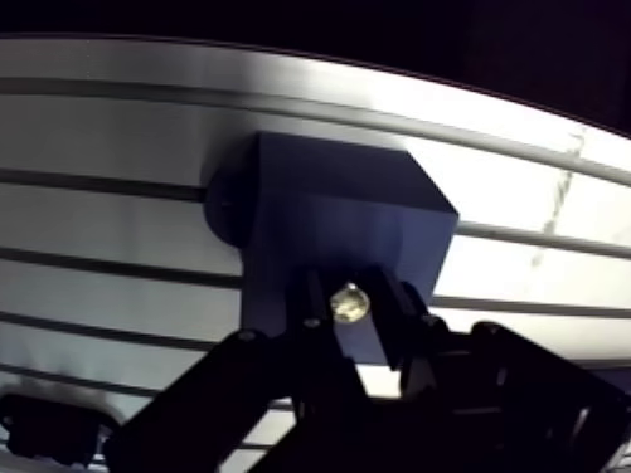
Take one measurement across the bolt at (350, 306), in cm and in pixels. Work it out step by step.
True size ≈ 1.5 cm
Edge pixels: (350, 283), (350, 322)
Size in pixels = 322 - 283 = 39 px
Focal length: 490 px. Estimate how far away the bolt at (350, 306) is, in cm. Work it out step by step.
Distance = focal length · true size / size in pixels = 490 · 1.5 / 39 = 18.8 cm
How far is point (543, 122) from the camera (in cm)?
21.8
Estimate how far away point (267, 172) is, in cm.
17.6
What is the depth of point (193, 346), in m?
0.292
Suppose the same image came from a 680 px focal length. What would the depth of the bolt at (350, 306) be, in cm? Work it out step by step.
Distance = focal length · true size / size in pixels = 680 · 1.5 / 39 = 26.2 cm
